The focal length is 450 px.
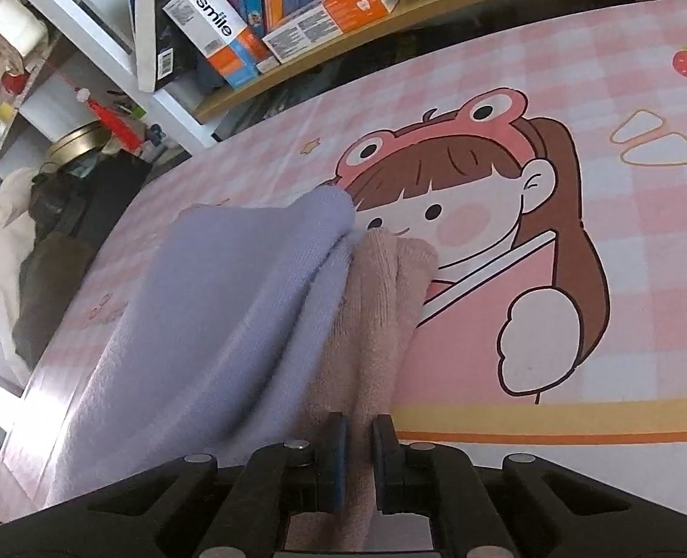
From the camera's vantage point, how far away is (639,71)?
20.3cm

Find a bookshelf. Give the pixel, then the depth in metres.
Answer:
(433,6), 0.346 metres

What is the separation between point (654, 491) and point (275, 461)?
0.11 metres

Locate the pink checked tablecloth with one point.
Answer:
(675, 290)

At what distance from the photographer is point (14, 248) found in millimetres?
649

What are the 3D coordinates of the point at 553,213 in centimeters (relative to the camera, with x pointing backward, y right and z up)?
(-18.5, 9.2, 3.0)

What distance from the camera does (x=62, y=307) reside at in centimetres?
56.8

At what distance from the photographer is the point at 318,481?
0.09 meters

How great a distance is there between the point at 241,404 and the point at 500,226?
136 mm

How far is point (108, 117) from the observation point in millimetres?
607

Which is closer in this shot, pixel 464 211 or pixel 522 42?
pixel 464 211

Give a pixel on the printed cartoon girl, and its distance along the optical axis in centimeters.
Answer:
[468, 198], 22.2 centimeters

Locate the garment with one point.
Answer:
[224, 314]

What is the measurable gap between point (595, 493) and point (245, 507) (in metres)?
0.06

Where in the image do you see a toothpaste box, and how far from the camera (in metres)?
[215, 28], 0.444 metres

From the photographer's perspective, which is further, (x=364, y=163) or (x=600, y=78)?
(x=364, y=163)

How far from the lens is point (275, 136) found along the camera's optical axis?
44.1cm

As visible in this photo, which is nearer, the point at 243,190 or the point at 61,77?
the point at 243,190

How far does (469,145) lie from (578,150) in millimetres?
68

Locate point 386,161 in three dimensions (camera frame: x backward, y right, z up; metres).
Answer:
(-0.288, 0.028, 0.077)

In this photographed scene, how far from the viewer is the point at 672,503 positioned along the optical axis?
94mm

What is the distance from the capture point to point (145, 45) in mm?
445
